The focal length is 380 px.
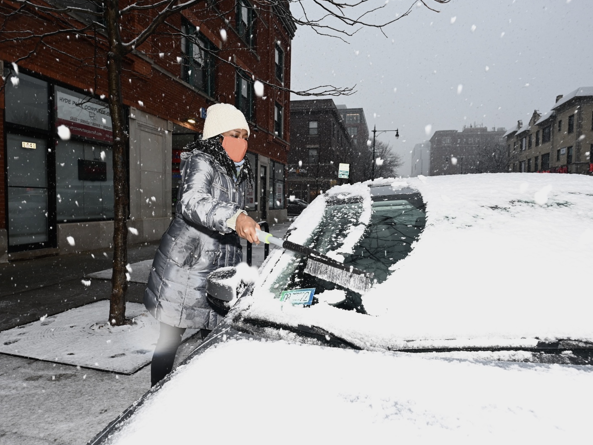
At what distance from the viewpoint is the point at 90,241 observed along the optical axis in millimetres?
9264

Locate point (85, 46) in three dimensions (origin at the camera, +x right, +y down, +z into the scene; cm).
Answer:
(-499, -416, 889)

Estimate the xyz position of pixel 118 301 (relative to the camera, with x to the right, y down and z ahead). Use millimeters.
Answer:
(-1890, 835, 3988)

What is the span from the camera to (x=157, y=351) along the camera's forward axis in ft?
7.08

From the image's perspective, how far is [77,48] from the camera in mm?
8630

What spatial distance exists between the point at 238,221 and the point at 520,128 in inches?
2564

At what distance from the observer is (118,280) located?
3.99m

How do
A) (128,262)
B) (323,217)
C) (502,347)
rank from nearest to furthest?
(502,347) → (323,217) → (128,262)

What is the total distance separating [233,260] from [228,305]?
57 cm

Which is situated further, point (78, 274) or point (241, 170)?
point (78, 274)

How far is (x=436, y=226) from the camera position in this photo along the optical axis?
1835 millimetres

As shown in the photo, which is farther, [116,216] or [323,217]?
[116,216]

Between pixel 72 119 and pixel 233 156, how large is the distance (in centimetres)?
855

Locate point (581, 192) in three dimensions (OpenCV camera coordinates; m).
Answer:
(1.49, -0.16, 1.98)

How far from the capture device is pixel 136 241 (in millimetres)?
10773

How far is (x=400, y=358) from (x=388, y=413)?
276mm

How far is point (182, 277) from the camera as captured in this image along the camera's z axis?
2079 mm

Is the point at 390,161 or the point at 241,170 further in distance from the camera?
the point at 390,161

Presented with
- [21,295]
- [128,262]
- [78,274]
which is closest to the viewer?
[21,295]

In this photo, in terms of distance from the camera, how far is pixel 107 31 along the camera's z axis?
3.72 metres

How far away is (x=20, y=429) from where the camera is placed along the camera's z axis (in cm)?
225

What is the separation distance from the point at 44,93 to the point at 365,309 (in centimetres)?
942

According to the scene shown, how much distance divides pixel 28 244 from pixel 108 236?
2.04m
